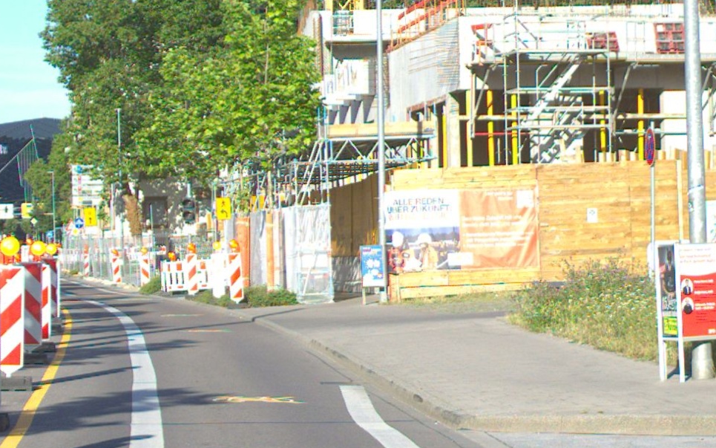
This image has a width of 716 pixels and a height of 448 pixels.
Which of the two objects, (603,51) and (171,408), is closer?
(171,408)

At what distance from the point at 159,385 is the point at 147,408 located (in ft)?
12.9

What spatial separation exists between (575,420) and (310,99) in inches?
1628

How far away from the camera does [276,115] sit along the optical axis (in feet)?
198

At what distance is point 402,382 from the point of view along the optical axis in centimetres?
2644

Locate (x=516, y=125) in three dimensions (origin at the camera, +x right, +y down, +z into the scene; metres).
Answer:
(4.44, -2.73, 71.40)

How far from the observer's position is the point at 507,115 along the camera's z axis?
7120 centimetres

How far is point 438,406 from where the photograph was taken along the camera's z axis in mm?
23018

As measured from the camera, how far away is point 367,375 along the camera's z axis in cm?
2826

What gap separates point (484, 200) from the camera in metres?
54.2

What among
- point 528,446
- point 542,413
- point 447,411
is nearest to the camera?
point 528,446

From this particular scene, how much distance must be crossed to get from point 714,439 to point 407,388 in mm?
7872

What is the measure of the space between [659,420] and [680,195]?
117 ft

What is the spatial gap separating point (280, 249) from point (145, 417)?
5104 centimetres

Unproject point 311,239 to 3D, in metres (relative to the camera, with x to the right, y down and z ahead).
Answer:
(-1.11, 0.37, 60.38)

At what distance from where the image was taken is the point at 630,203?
2140 inches

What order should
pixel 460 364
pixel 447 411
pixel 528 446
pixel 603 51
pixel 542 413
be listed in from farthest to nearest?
pixel 603 51 > pixel 460 364 > pixel 447 411 > pixel 542 413 > pixel 528 446

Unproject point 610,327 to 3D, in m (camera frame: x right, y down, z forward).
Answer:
(3.08, 1.25, 30.95)

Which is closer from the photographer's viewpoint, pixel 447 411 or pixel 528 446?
pixel 528 446

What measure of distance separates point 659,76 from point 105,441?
55.0 meters

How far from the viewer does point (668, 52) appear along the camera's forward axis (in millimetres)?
70607

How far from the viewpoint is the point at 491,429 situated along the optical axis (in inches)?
784

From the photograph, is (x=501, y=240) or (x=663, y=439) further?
(x=501, y=240)
